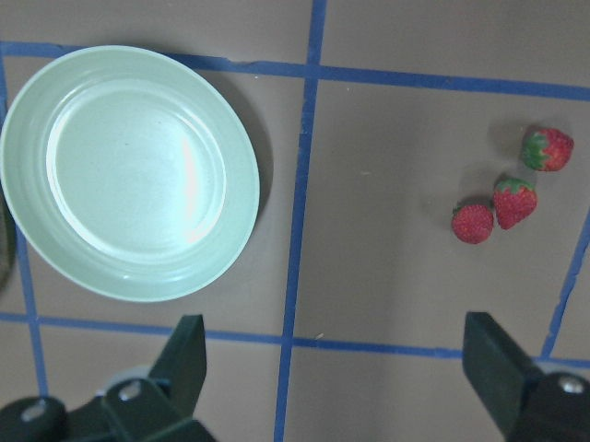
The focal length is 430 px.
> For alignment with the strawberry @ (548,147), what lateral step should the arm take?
right 15.9 cm
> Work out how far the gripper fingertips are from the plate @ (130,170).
24.6 cm
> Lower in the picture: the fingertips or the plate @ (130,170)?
the fingertips
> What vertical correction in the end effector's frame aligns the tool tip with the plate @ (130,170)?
up 3.8 cm
